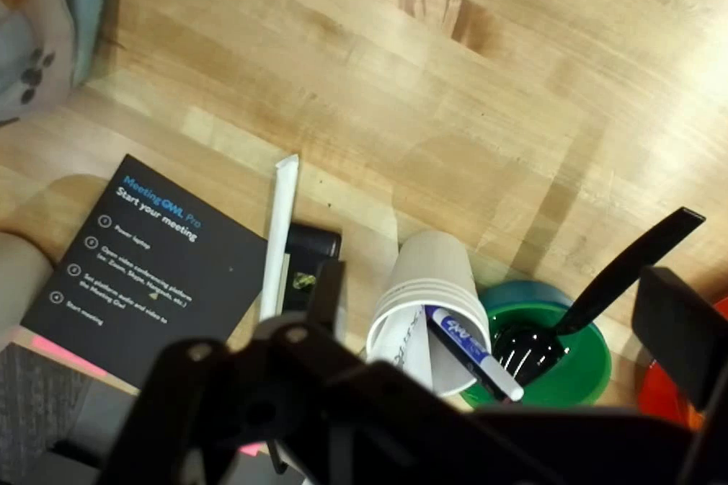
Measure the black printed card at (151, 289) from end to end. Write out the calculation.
True size ~ 16.6 cm
Endpoints: (102, 368), (205, 203)
Apparent size = sqrt((205 - 102)**2 + (368 - 203)**2) = 195 px
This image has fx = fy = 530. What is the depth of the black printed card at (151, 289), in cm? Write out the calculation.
Distance from the camera = focal length * true size / apparent size = 530 * 16.6 / 195 = 45.1 cm
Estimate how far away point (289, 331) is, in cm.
11.3
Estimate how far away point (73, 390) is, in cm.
197.0
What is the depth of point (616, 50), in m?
0.34
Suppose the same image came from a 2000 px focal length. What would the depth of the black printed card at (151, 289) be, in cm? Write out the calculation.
Distance from the camera = focal length * true size / apparent size = 2000 * 16.6 / 195 = 170.3 cm
